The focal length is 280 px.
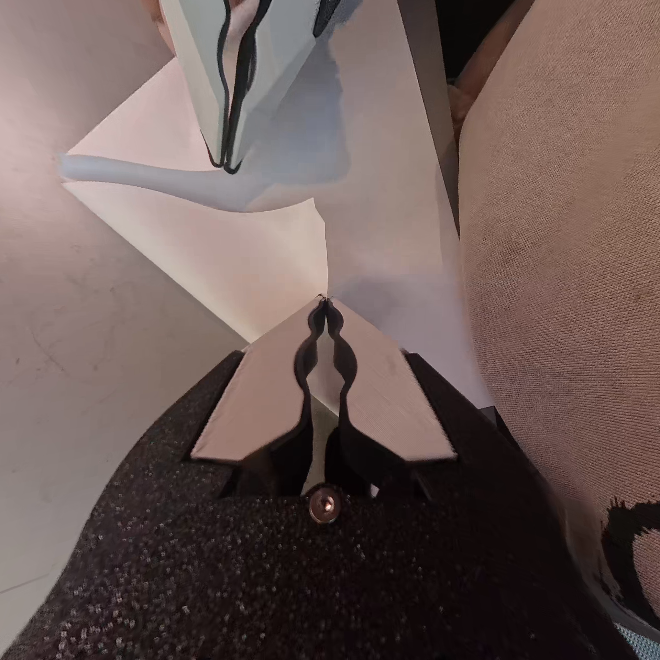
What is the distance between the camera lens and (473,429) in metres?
0.071

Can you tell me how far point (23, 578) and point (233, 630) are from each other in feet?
0.575

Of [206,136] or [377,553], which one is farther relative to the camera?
[206,136]

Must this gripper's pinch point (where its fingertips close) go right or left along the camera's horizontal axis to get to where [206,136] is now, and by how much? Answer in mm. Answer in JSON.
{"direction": "left", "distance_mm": 56}

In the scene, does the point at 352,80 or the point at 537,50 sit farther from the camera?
the point at 352,80

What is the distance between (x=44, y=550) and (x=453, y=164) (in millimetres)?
306

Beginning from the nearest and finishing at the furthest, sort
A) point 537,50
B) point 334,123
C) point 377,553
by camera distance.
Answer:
point 377,553, point 537,50, point 334,123

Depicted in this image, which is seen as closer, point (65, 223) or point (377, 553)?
point (377, 553)

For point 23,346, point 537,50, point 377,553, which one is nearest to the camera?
point 377,553

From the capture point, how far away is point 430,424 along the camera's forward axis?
72 mm

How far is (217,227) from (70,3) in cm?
16.1

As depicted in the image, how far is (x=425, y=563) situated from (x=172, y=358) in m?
0.145

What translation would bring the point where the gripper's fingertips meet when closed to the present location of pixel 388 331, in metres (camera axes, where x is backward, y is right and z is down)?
(-0.009, 0.034, 0.015)

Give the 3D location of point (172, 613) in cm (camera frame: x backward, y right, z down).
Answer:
(-4.0, -2.3, 4.1)

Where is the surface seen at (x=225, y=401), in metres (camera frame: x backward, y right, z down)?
(-0.078, -0.030, 0.020)

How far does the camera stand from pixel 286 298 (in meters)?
0.158

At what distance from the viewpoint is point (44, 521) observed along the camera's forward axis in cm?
13.3

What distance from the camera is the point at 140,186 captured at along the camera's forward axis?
15.7 centimetres

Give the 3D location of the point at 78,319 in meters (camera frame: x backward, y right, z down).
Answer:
(-0.146, -0.132, -0.006)

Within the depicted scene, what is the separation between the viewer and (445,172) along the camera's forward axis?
0.177 meters

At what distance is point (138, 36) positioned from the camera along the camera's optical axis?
0.166m

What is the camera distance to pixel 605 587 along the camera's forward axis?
120mm

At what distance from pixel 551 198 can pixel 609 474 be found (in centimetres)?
10.9

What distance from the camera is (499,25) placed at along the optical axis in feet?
0.675

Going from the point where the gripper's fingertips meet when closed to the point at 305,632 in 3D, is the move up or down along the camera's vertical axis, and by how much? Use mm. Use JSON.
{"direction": "down", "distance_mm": 56}

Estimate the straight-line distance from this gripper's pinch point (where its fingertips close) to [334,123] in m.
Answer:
0.117

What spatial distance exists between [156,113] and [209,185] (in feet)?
0.175
